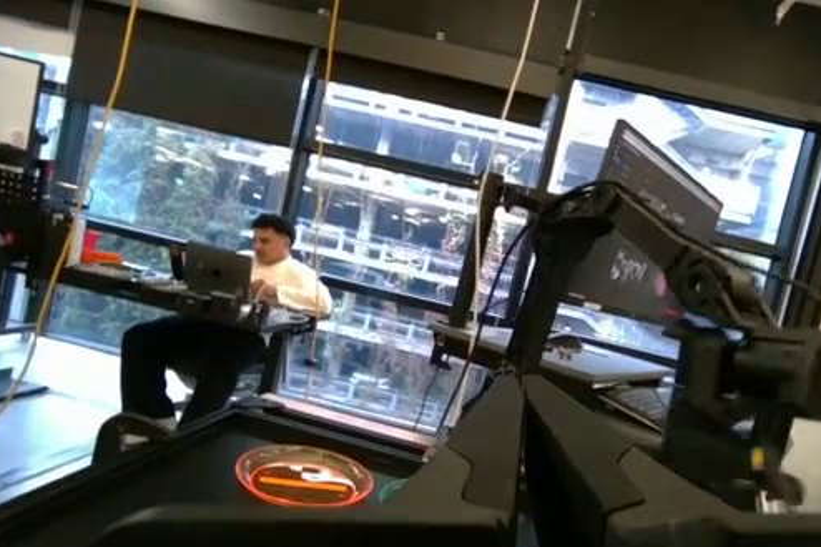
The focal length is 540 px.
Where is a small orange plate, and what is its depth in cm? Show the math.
Pixel: (293, 474)
Endpoints: (238, 476), (371, 476)
Size in the image = 371 − 238 = 133 px
Real size ≈ 15.8 cm
Distance from the camera = focal length × real size / size in the image = 540 × 15.8 / 133 = 64.2 cm
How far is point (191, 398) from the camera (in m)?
2.207
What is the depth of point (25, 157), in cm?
175.4
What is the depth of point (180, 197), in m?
3.009
